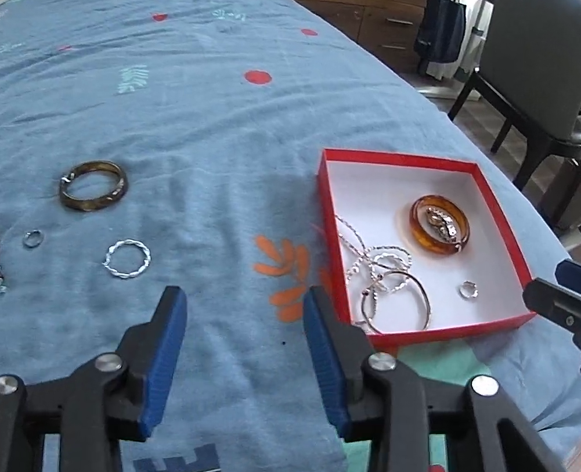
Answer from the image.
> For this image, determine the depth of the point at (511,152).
148.3 centimeters.
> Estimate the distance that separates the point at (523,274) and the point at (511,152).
151.0 centimeters.
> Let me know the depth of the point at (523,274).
31.3 centimeters.
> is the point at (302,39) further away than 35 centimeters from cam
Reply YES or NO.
YES.
